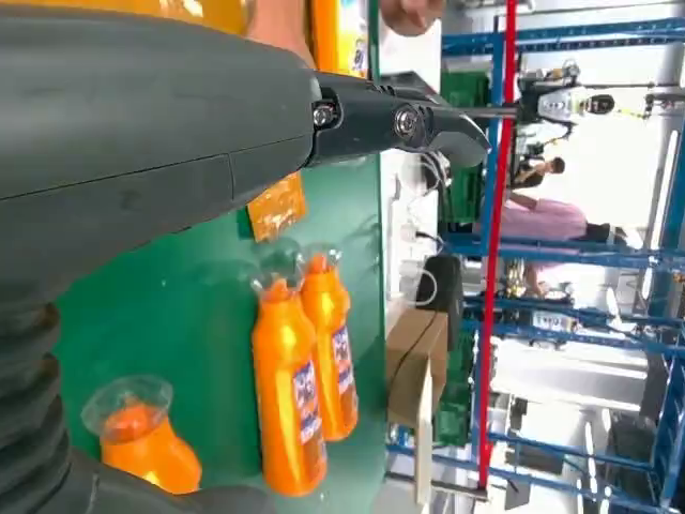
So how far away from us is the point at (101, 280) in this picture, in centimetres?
approx. 37.6 cm
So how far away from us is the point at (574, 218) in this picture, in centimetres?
approx. 268.1 cm
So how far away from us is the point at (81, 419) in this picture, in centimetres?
approx. 36.3 cm
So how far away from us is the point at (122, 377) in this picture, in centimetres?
approx. 38.9 cm
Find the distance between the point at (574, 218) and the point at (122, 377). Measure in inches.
approx. 110.4 in
